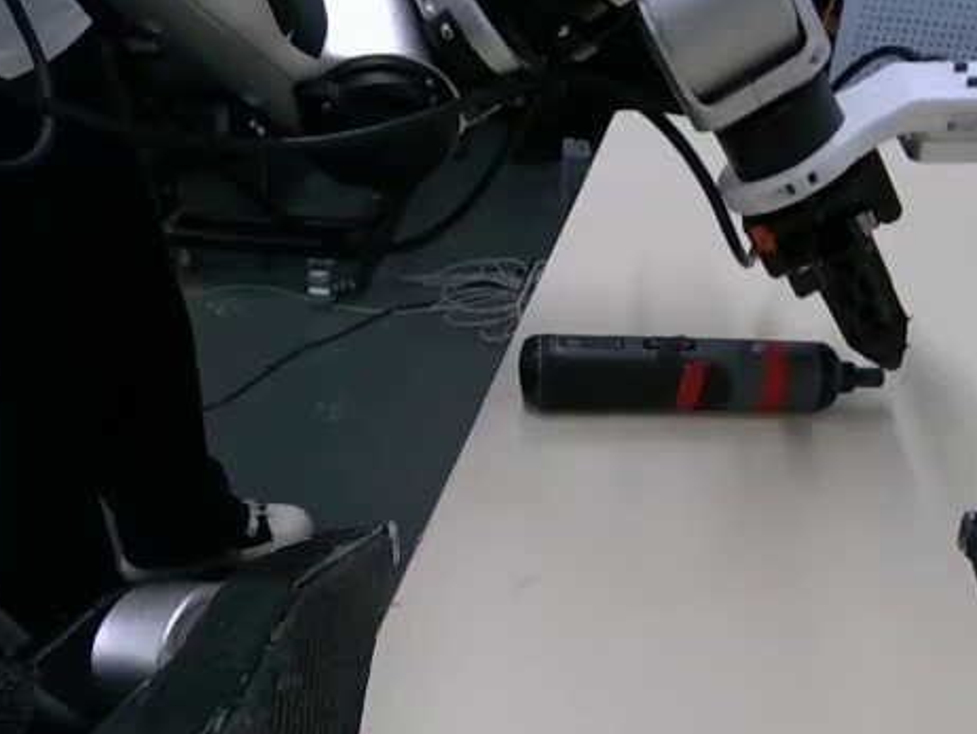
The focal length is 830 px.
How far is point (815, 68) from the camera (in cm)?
29.9
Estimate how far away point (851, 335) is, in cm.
38.7
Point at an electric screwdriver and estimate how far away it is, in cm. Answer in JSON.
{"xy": [569, 373], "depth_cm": 38.5}
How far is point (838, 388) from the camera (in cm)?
39.4
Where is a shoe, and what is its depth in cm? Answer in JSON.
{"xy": [273, 527], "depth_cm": 120.8}
